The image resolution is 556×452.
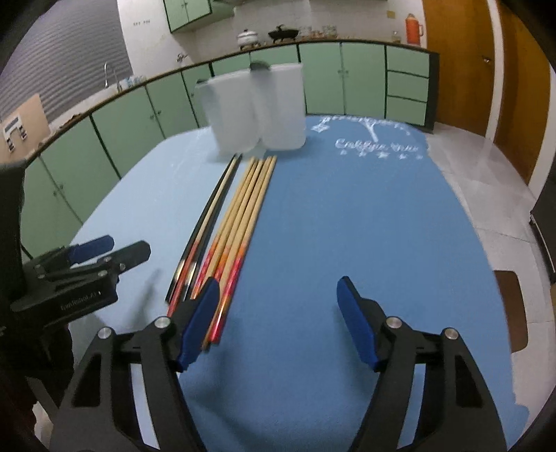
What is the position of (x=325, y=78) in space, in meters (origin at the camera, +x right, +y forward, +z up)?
(0.406, 1.473, 1.257)

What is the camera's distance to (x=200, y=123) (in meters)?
1.81

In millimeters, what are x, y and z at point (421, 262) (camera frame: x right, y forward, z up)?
(115, 142, -29)

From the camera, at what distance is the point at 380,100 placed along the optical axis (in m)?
1.42

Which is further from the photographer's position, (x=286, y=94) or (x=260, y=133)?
(x=260, y=133)

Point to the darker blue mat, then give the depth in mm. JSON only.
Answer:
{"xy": [365, 226], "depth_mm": 178}

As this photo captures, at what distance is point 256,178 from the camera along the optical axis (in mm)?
251

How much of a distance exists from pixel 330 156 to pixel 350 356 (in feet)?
0.78

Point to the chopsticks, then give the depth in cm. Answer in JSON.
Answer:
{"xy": [239, 212], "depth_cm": 20.8}

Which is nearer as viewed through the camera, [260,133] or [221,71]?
[260,133]

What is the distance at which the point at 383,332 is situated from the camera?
6.9 centimetres

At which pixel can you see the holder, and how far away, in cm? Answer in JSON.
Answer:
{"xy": [257, 111], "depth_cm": 26.7}

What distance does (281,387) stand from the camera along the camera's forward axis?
100mm

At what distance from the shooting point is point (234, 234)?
187 millimetres

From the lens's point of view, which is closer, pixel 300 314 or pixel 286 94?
pixel 300 314

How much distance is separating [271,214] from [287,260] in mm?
57

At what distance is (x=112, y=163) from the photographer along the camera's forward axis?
1.09 m

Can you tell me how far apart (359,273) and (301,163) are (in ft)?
0.55

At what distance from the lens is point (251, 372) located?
10.9cm

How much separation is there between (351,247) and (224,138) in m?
0.25
